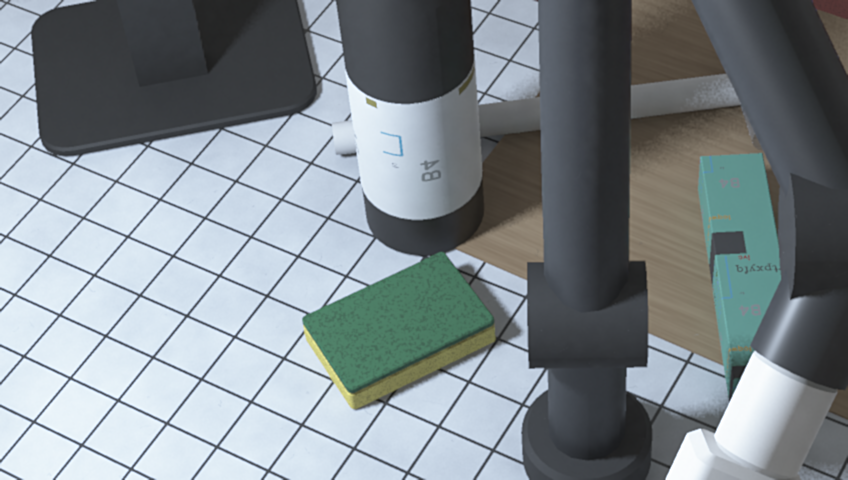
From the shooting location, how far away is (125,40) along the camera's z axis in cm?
146.0

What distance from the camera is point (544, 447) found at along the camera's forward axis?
3.758ft

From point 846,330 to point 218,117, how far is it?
2.257 feet

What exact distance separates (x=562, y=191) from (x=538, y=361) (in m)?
0.115

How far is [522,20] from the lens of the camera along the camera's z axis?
4.783ft

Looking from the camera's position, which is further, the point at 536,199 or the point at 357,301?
the point at 536,199

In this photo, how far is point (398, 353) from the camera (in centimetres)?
121.4

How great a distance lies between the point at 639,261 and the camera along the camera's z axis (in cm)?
105.4

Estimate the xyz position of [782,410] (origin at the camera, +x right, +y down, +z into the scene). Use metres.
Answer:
(0.166, 0.079, 0.831)

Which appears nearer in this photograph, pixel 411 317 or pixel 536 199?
pixel 411 317

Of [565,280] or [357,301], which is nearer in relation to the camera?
[565,280]

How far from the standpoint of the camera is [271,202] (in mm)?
1347

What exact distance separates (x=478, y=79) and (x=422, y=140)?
0.726ft

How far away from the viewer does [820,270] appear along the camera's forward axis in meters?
0.811

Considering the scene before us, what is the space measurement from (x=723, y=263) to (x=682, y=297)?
0.150 feet

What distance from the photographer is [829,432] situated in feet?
3.870

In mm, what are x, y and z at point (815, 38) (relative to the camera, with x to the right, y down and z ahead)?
(178, -92, 816)
